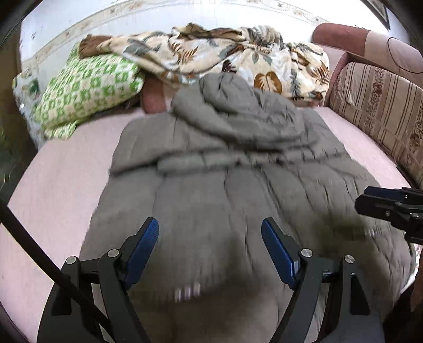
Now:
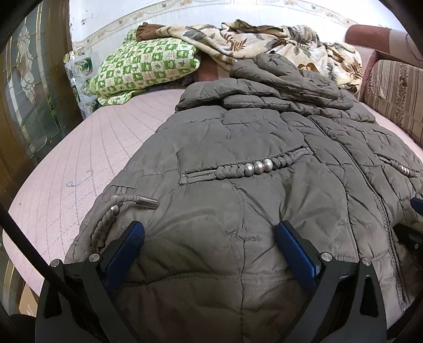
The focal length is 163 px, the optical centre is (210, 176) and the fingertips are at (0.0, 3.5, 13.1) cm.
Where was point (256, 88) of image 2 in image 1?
[196, 144]
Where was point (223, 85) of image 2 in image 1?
[155, 144]
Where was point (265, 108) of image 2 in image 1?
[206, 173]
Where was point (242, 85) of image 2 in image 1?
[178, 141]
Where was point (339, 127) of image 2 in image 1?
[298, 188]
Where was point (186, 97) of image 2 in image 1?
[117, 160]
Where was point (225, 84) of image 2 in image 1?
[158, 142]
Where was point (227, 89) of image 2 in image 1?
[160, 150]
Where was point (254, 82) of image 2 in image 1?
[194, 134]
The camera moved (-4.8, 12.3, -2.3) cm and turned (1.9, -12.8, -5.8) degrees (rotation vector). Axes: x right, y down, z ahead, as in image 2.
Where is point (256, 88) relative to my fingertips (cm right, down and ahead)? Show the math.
In image 1: (196, 144)
Lens distortion: too large to triangulate
Estimated depth ≈ 26.1 cm
Right of the camera ≈ 8.4 cm
Down from the camera ≈ -16.2 cm
Offset = (right, down, depth) − fingertips = (8.4, -16.2, 26.1) − (0.0, 3.5, 13.1) = (8.4, -19.7, 13.0) cm
If I closed now, would that point be between the fingertips? no
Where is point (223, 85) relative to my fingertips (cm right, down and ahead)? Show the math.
In image 1: (155, 144)
Lens distortion: too large to triangulate
Estimated depth ≈ 27.5 cm
Right of the camera ≈ 2.3 cm
Down from the camera ≈ -17.3 cm
Offset = (right, down, depth) − fingertips = (2.3, -17.3, 27.5) − (0.0, 3.5, 13.1) = (2.3, -20.8, 14.4) cm
If I closed now, would that point be between the fingertips? no
